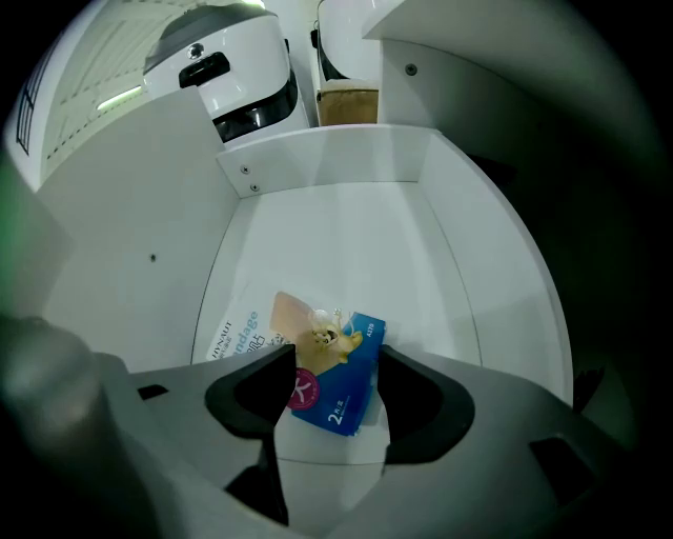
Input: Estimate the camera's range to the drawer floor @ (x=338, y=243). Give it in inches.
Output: 6.6
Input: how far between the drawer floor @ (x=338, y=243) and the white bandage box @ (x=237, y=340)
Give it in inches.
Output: 5.6
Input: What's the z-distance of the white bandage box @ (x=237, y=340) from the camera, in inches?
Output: 5.2
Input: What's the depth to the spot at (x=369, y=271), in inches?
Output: 6.0
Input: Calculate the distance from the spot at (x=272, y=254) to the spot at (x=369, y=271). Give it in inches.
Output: 4.2
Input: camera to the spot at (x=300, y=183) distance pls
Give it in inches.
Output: 8.4
